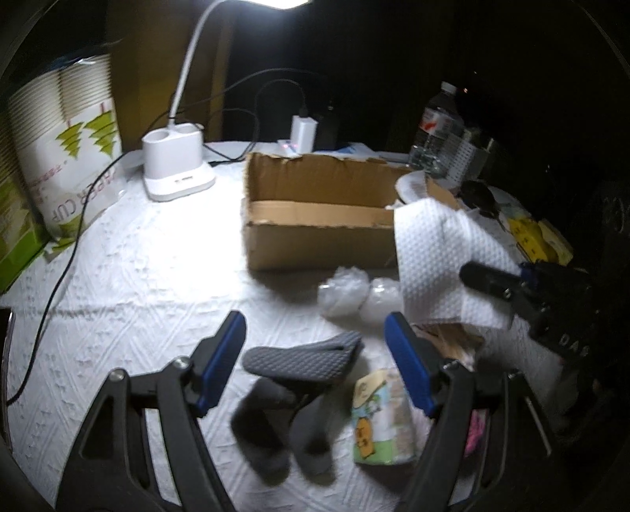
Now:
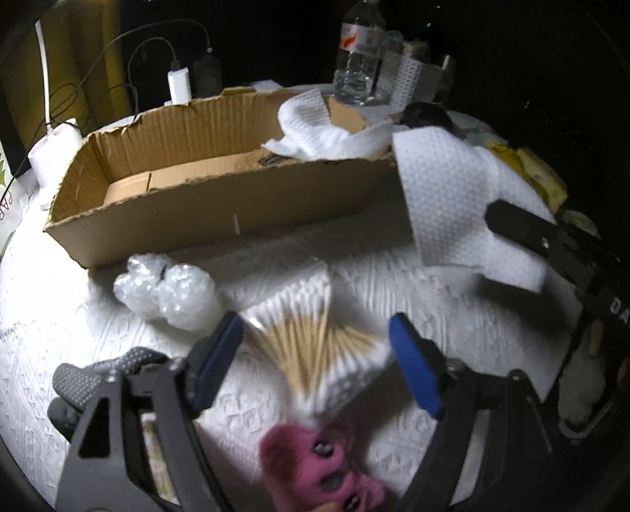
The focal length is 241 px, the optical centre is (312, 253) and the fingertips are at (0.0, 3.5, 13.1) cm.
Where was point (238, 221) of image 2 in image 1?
[393, 257]
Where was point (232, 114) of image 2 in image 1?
[368, 176]
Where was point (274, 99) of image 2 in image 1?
[395, 172]
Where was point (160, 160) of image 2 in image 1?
[304, 194]
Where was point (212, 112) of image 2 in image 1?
[356, 171]
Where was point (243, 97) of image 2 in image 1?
[378, 166]
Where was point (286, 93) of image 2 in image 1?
[404, 170]
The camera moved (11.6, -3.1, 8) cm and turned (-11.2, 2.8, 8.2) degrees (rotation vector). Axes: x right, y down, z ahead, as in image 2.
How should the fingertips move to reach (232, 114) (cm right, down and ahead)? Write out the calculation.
Match in image 1: (368, 176)
Lens distortion: too large to triangulate
Estimated depth ≈ 19.2 cm
Right of the camera ≈ -7.7 cm
Down from the camera ≈ -13.2 cm
From the fingertips = (right, down, depth) − fingertips = (-7.7, -13.2, 19.2) − (0.0, 3.5, 13.1) = (-7.7, -16.7, 6.1) cm
If I closed now, would that point be between the fingertips? no
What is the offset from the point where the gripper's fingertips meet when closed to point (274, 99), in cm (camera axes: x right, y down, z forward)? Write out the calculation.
Match in image 1: (395, 172)
Lens distortion: too large to triangulate
Estimated depth ≈ 19.7 cm
Right of the camera ≈ -3.7 cm
Down from the camera ≈ -14.9 cm
From the fingertips = (right, down, depth) − fingertips = (-3.7, -14.9, 19.7) − (0.0, 3.5, 13.1) = (-3.7, -18.4, 6.6) cm
If I closed now, would that point be between the fingertips? no
